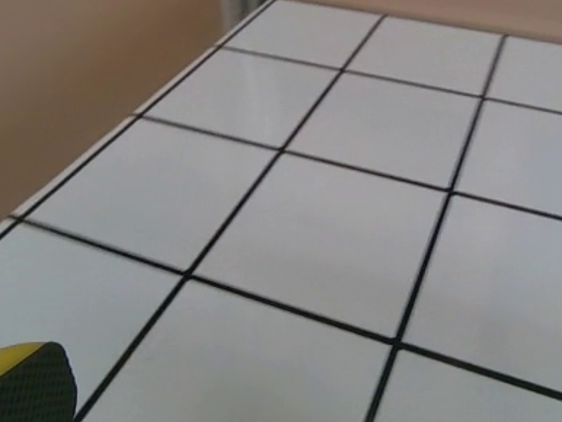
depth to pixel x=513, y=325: 23.9cm
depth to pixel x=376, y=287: 25.9cm
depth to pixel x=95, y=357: 24.6cm
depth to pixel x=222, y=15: 50.9cm
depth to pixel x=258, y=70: 41.0cm
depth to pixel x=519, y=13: 44.5cm
